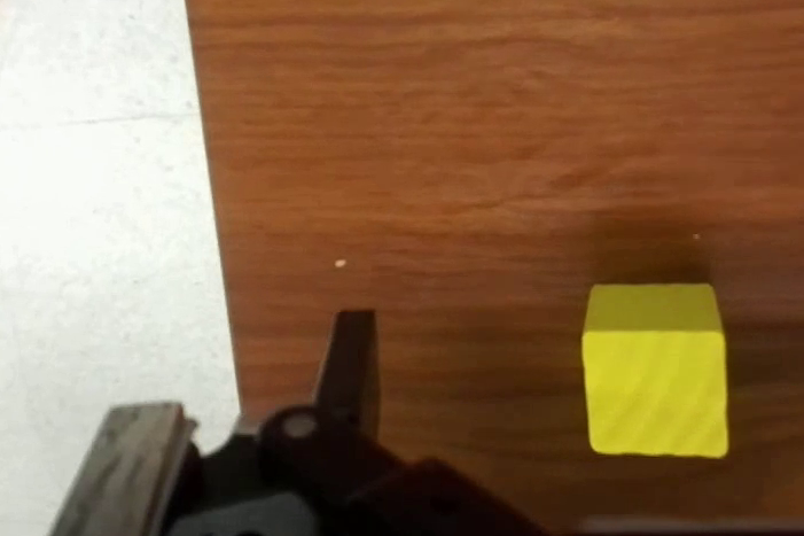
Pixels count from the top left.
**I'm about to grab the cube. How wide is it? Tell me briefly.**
About 3.0cm across.

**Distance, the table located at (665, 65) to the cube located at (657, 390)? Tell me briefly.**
Roughly 7.6cm.

